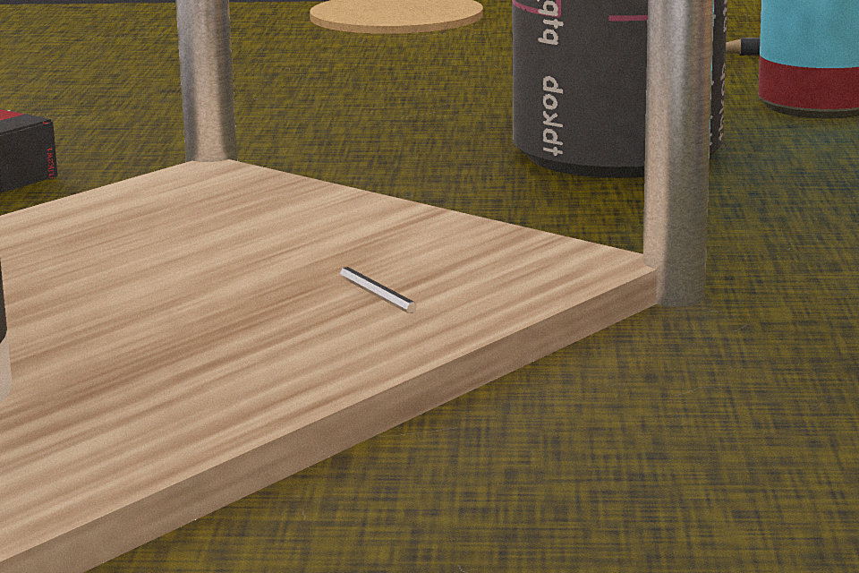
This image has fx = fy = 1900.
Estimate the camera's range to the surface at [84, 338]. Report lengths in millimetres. The scene depth at the surface at [84, 338] is 526 millimeters.
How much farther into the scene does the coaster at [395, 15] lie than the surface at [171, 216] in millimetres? The coaster at [395, 15] sits deeper in the scene than the surface at [171, 216], by 361 millimeters.
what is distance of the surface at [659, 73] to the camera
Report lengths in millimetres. From where the picture was taken, the surface at [659, 73] is about 555 millimeters away.
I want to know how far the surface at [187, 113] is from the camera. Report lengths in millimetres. The z-distance from the camera to the surface at [187, 113] is 697 millimeters.
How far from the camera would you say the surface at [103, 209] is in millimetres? In this image, the depth of the surface at [103, 209] is roughly 645 millimeters.
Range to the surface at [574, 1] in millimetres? In camera coordinates, the surface at [574, 1] has a depth of 687 millimeters.
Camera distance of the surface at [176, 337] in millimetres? The distance from the camera to the surface at [176, 337] is 526 millimeters.
